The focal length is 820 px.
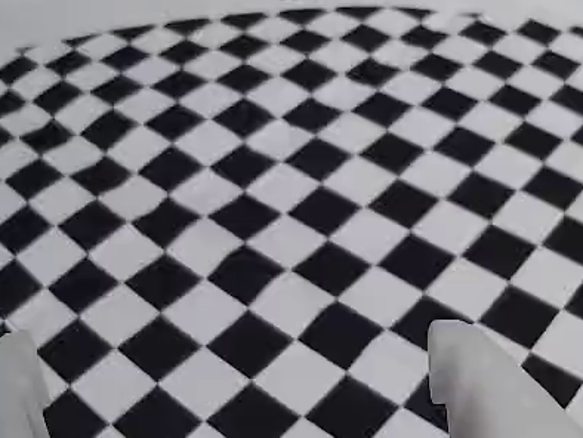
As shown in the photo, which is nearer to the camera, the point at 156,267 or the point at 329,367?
the point at 329,367

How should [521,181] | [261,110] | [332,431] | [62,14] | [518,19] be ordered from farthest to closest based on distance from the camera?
[62,14] → [518,19] → [261,110] → [521,181] → [332,431]

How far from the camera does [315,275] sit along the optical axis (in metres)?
0.268

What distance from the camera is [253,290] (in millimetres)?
265

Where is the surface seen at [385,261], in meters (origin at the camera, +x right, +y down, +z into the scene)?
(0.031, 0.014, 0.270)

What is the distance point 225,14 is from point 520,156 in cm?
17.4

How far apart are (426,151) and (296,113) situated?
0.058 m

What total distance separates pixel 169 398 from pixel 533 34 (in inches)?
9.89

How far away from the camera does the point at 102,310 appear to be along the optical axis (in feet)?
0.858

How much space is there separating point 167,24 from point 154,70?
4.2 centimetres

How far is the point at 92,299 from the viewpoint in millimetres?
265

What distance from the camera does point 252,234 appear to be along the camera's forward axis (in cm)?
28.3

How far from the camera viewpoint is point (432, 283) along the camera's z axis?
0.860 ft

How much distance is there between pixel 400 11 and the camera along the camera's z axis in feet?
1.289

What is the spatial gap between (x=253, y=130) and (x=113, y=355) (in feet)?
0.389

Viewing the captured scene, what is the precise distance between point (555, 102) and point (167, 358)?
0.196m

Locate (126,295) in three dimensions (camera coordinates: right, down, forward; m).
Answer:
(-0.056, 0.025, 0.266)

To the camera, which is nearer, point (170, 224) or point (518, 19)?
point (170, 224)

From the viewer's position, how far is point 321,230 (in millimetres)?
283

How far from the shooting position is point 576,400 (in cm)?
22.4

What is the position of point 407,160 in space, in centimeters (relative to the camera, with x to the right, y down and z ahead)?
(4.4, -2.2, 30.8)

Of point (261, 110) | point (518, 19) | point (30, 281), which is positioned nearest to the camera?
point (30, 281)

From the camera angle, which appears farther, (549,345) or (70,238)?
(70,238)
